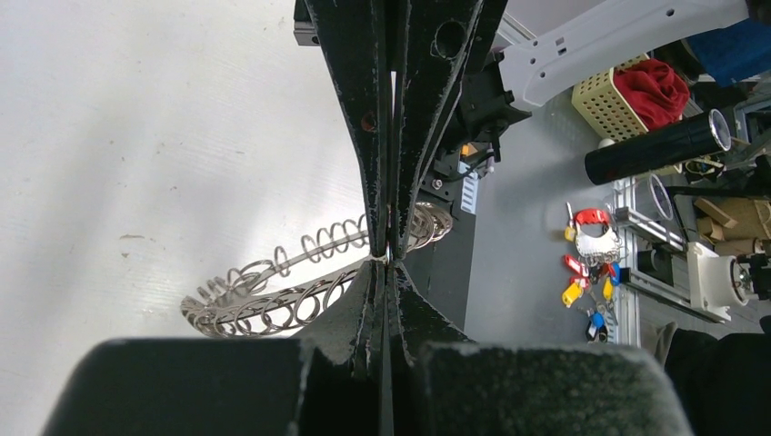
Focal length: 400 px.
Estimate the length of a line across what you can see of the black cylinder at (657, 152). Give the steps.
True size ~ 6.4 cm
Endpoints: (652, 131), (661, 167)
Apparent size = sqrt((661 - 652)**2 + (167 - 131)**2) = 37 px
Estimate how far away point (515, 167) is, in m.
0.649
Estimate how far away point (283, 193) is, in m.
0.422
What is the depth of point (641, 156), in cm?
68.9
